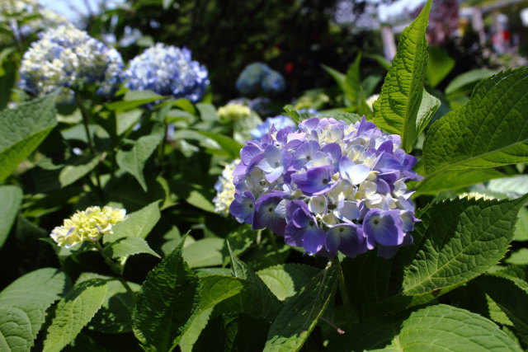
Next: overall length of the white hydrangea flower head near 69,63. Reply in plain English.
Maybe 13.3 cm.
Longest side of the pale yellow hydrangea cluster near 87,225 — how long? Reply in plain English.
I'd put the pale yellow hydrangea cluster near 87,225 at 7.3 cm.
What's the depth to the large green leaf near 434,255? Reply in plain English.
Around 50.0 cm.
